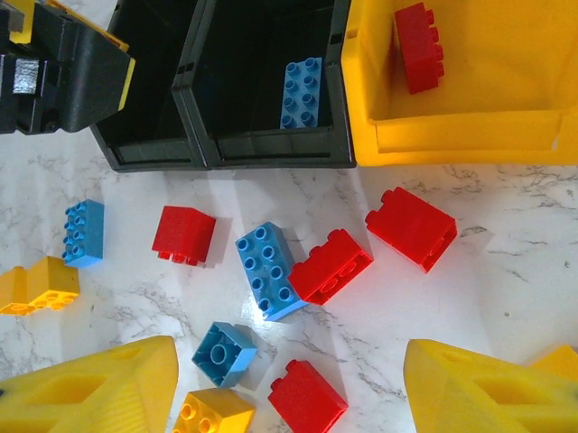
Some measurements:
Q1. Of the two ends of the x-interval covering the long blue brick at pixel (x=83, y=241) and the small blue brick at pixel (x=226, y=352), which, right or left, is set by the long blue brick at pixel (x=83, y=241)?
A1. left

Q2. In 'the small blue brick at pixel (x=226, y=352) is ___ the camera than the long blue brick at pixel (x=83, y=241)', which phrase, closer to or farther from, would make the sentence wrong?
A2. farther from

Q3. Relative to the small blue brick at pixel (x=226, y=352), does the long blue brick at pixel (x=83, y=241) belong to the foreground or the background of the shot?
A3. the background

Q4. Tallying items from right to left across the image, does the long blue brick at pixel (x=83, y=241) get tallied before the small blue brick at pixel (x=226, y=352)?
A4. no

